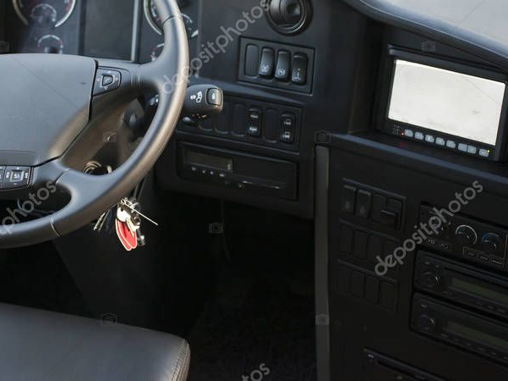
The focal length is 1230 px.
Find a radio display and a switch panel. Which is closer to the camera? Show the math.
Radio display: at (447, 102), depth ≈ 157.3 cm
Switch panel: at (252, 123), depth ≈ 175.5 cm
Compare the depths: 157.3 < 175.5
Closer to the camera: radio display
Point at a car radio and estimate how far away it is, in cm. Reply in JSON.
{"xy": [484, 291], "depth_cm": 161.1}
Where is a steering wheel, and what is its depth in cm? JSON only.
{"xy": [20, 107], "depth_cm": 149.5}
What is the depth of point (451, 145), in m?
1.586
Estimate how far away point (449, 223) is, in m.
1.606
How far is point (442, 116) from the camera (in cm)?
158.7
